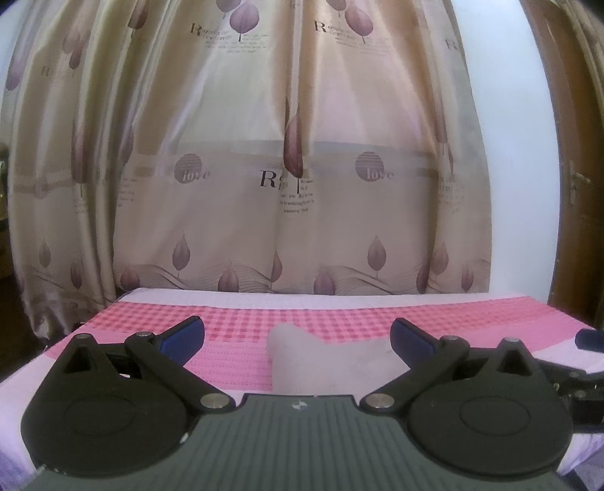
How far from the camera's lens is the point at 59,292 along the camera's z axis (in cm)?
66.3

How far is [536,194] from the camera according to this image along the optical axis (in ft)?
2.318

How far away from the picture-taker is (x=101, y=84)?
1.758 ft

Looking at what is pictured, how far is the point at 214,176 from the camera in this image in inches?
26.29

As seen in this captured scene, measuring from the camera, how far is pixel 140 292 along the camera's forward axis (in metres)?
0.665

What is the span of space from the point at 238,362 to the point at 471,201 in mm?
707

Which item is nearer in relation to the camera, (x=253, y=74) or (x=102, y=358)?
(x=102, y=358)

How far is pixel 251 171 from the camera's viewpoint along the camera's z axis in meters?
0.671

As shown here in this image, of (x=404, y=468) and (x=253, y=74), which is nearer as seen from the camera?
(x=404, y=468)

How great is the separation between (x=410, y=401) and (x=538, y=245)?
1.056 meters

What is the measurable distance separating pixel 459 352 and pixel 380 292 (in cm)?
68.3

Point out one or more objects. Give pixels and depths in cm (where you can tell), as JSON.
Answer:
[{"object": "small pale grey-white garment", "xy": [332, 362]}, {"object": "pink checked cloth", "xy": [245, 321], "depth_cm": 54.8}, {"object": "beige curtain", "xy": [295, 159], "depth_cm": 60.8}, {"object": "wooden door", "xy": [581, 188]}]

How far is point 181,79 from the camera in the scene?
59.0 centimetres

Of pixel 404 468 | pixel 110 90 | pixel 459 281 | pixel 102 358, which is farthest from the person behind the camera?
pixel 459 281

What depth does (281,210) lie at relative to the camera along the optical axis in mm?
673

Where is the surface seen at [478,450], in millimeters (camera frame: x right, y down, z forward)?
(36, 40, 38)

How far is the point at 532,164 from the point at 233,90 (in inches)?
38.23

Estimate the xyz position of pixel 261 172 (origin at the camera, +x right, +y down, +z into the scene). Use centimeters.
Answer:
(-9.7, -19.2, 67.1)
